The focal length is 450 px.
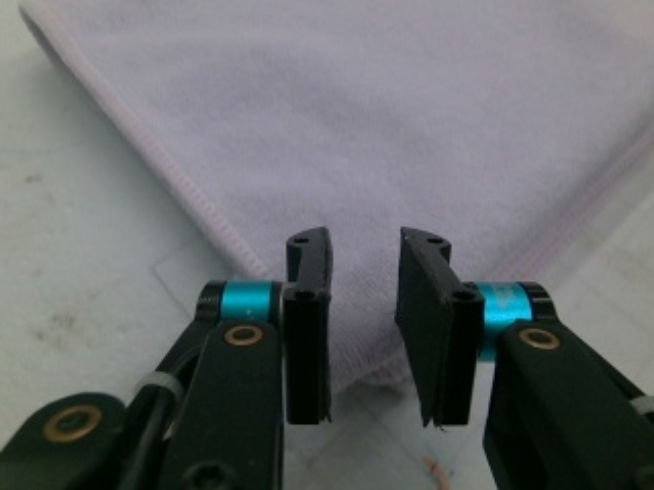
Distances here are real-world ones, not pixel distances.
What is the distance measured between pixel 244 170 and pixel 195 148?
1.8 centimetres

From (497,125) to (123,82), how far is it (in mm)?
136

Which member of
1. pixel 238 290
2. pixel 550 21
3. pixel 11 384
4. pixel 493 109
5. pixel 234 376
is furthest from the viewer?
pixel 550 21

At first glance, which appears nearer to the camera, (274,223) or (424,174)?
(274,223)

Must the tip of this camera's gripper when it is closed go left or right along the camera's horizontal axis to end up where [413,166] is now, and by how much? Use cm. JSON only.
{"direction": "right", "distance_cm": 2.1}

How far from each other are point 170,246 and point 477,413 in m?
0.099

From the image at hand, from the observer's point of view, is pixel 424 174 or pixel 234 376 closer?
pixel 234 376

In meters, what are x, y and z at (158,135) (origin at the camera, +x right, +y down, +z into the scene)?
(-0.054, -0.035, 0.142)

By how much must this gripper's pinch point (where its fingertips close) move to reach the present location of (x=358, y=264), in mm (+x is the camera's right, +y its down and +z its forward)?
(0, -2, 5)

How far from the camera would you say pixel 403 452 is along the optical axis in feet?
0.370

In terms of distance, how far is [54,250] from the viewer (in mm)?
132

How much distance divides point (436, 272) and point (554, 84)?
136 mm

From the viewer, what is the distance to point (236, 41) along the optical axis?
167 mm

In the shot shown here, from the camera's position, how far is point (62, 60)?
16.1 centimetres

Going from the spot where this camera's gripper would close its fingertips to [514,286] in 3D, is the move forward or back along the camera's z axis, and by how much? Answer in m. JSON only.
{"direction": "back", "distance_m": 0.030}

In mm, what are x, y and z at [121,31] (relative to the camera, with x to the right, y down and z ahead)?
(-79, -82, 168)

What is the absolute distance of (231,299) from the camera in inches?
3.17

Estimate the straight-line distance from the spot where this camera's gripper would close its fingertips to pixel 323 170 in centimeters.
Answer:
4.3

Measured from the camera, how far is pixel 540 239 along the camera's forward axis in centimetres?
13.7

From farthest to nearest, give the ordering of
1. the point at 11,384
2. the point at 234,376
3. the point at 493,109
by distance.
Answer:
the point at 493,109, the point at 11,384, the point at 234,376

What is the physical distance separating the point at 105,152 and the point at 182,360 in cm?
10.8

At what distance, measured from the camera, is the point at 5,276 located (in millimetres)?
127

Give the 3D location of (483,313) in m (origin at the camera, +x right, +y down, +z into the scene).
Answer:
(0.026, 0.011, 0.073)

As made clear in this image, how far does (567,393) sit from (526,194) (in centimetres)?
9.6

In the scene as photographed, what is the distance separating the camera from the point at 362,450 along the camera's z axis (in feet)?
0.368

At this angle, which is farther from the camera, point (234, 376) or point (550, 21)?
point (550, 21)

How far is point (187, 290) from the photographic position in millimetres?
129
